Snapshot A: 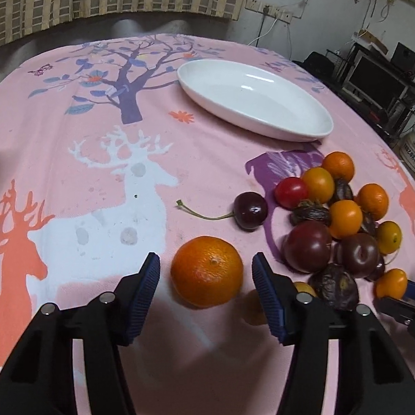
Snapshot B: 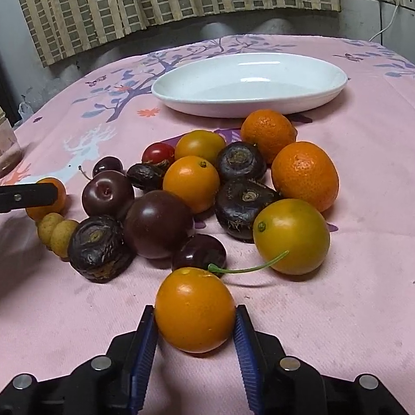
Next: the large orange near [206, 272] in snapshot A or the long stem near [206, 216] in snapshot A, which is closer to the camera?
The large orange, I think.
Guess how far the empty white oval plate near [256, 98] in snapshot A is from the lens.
It's 31.6cm away.
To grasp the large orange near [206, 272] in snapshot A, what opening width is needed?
I'd say 4.2cm.
